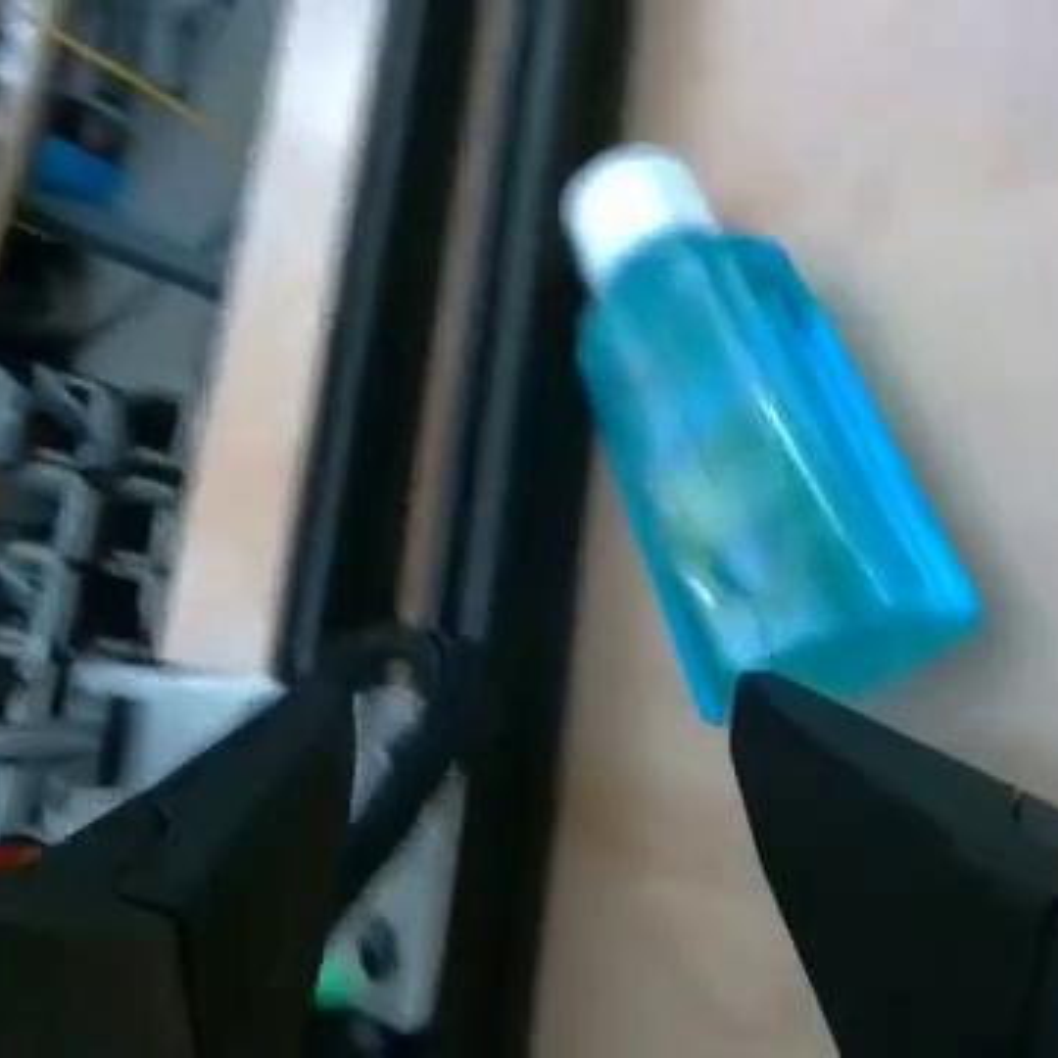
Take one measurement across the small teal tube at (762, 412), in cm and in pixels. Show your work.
Physical size ~ 3.8 cm
Endpoints: (610, 471), (862, 374)
Apparent size = sqrt((862 - 610)**2 + (471 - 374)**2) = 270 px
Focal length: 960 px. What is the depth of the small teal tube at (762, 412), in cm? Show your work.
Distance = focal length * physical size / apparent size = 960 * 3.8 / 270 = 13.5 cm
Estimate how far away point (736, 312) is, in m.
0.132
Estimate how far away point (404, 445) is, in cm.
21.8
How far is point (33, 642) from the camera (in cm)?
155.5
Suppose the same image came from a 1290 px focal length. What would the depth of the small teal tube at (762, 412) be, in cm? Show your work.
Distance = focal length * physical size / apparent size = 1290 * 3.8 / 270 = 18.2 cm
